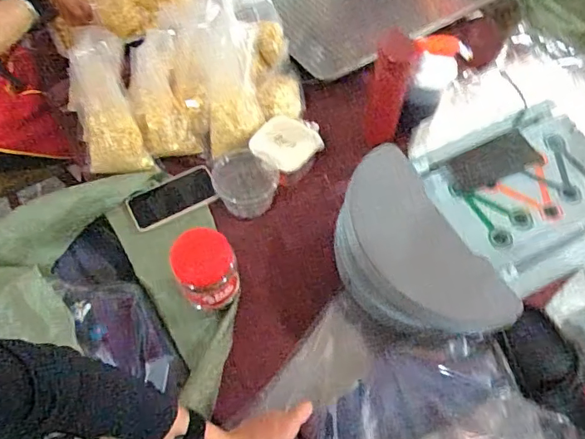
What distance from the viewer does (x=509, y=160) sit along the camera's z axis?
84.8 centimetres

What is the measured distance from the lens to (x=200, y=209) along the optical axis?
86.1 cm

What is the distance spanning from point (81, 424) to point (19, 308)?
28.2cm

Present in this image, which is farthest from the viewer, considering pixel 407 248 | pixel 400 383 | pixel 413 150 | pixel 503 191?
pixel 413 150

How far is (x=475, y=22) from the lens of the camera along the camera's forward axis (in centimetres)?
113.5

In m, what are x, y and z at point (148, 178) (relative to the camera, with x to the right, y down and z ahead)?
(-0.260, -0.074, 0.878)

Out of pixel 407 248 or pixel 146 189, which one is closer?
pixel 407 248

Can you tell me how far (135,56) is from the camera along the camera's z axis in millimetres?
812

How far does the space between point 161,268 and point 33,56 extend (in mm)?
553

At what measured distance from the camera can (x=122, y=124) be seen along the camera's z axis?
0.83 meters

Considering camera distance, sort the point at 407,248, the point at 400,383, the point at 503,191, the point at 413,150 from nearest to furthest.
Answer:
the point at 400,383, the point at 407,248, the point at 503,191, the point at 413,150

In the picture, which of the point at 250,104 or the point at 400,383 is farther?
the point at 250,104

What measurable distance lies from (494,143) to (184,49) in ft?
1.93

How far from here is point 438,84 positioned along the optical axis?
869 mm

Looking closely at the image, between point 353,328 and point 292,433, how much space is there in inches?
8.78

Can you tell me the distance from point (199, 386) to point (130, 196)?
36.7cm

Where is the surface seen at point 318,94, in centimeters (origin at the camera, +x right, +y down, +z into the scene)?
(5.3, -25.2, 98.4)

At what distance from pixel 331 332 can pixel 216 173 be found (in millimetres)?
323

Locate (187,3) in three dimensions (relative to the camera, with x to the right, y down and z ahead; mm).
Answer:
(-221, -453, 1019)

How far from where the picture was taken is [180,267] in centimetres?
70.6

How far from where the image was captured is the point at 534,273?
0.75 metres

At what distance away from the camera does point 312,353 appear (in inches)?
29.74

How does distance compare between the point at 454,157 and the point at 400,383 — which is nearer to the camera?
the point at 400,383
